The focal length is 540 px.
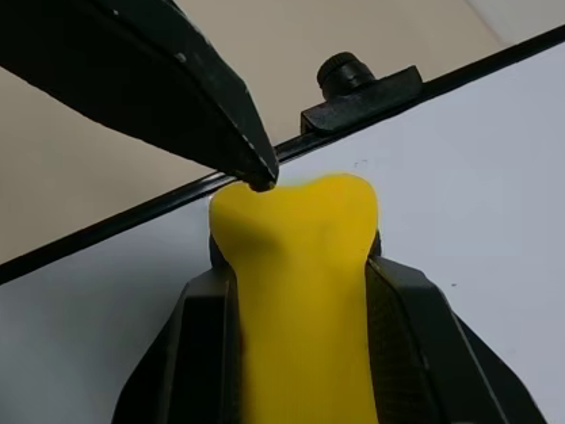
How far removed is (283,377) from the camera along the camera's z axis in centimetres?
8.5

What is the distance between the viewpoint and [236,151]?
3.20 inches

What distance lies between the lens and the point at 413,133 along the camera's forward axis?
0.427 ft

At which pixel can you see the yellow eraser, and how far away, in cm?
[302,370], 8.7 cm

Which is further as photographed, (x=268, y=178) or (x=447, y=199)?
(x=447, y=199)

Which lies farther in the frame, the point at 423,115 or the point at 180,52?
the point at 423,115

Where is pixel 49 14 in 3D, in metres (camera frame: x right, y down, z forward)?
(-0.029, -0.025, 0.066)

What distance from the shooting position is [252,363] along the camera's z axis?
85mm

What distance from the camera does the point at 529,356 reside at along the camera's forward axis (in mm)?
107

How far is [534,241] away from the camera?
118 millimetres

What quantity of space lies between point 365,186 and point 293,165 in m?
0.023

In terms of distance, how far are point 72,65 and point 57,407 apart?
64 mm

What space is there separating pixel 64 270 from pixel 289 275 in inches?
1.92

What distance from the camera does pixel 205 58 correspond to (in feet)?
0.249

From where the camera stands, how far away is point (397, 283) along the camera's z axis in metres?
0.087

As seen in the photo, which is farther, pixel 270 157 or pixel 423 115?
pixel 423 115

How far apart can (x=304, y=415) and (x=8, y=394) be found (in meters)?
0.058

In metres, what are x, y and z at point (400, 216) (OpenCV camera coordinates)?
(0.026, 0.001, 0.121)
